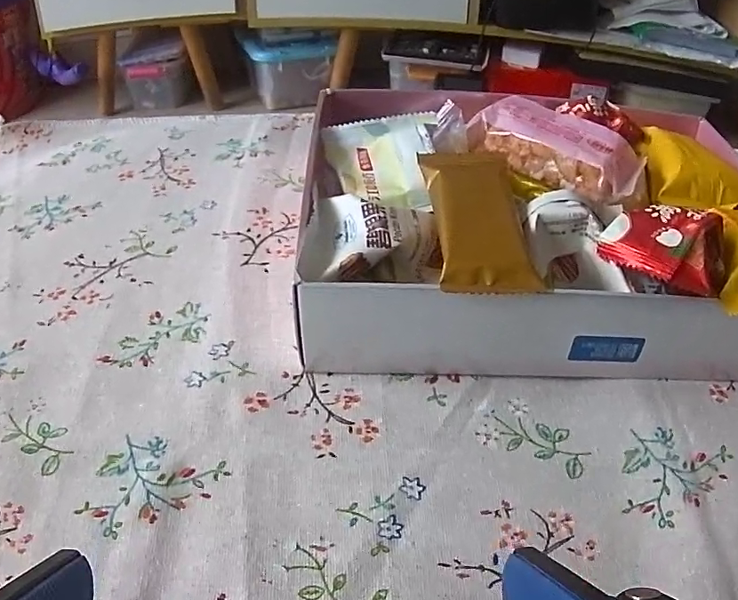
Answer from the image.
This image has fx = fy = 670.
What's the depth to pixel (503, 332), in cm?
25.7cm.

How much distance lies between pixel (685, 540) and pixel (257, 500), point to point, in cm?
15.8cm.

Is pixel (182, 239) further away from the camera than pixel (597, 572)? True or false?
True.

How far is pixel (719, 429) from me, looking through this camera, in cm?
25.3cm.

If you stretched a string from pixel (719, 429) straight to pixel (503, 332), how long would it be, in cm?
10.6cm.

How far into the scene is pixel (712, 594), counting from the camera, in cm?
19.4cm.

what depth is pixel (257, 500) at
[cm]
22.5cm.

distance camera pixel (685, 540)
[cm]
21.2cm.

